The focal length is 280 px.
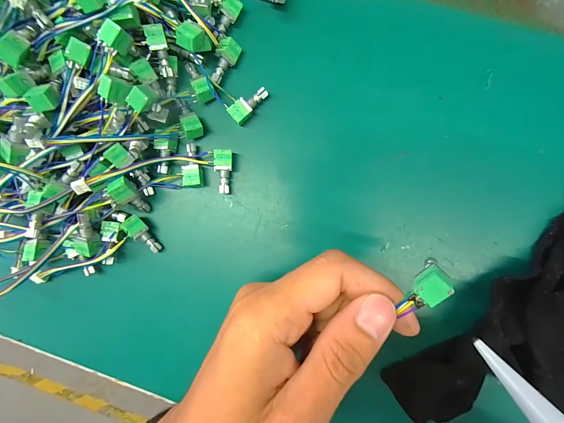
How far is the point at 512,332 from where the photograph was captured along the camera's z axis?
157mm

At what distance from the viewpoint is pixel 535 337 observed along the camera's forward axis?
0.151 meters

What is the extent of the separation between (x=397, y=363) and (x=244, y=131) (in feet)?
0.601

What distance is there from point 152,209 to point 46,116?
0.077 meters

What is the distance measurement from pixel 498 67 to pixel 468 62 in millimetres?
19

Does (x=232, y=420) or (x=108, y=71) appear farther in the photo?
(x=108, y=71)

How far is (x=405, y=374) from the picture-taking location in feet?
0.579

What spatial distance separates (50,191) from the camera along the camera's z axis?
0.547ft

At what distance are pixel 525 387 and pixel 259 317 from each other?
0.319 feet

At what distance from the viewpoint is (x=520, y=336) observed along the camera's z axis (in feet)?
0.506

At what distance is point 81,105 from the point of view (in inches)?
6.45

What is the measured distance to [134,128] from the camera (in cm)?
17.8

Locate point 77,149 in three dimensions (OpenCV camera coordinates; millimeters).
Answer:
(-127, -38, 173)

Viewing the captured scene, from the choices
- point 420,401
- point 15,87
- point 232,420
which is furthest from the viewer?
point 420,401

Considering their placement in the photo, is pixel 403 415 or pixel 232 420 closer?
pixel 232 420

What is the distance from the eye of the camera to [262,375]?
110 millimetres

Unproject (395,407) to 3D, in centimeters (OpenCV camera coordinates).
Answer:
(7.2, 12.4, 17.6)

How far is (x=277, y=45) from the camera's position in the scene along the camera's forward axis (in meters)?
0.193

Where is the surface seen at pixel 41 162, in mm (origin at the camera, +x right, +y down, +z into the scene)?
(-143, -29, 166)

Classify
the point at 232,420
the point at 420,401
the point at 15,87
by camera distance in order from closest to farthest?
the point at 232,420 → the point at 15,87 → the point at 420,401

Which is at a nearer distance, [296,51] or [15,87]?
[15,87]
